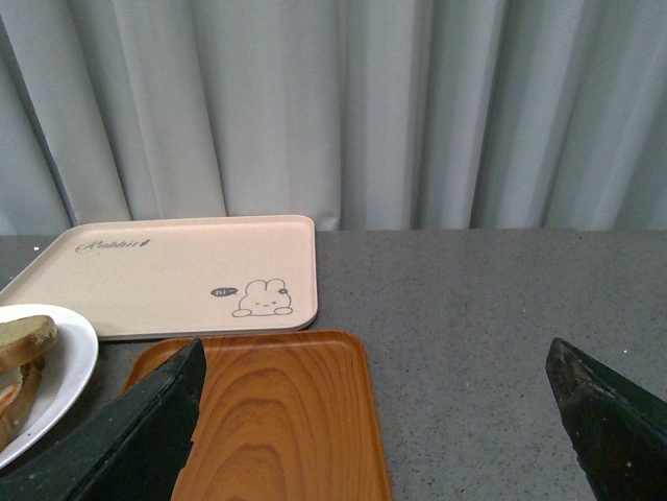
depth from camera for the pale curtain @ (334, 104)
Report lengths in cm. About 56.6 cm.
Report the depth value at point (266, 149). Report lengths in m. Somewhere near 0.601 m.
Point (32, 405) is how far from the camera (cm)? The camera is 36.3 cm from point (32, 405).
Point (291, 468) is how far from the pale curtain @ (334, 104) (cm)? That's roughly 44.6 cm.
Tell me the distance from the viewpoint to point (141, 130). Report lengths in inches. I'd estimate 22.1 in.
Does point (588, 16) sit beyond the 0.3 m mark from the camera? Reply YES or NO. YES
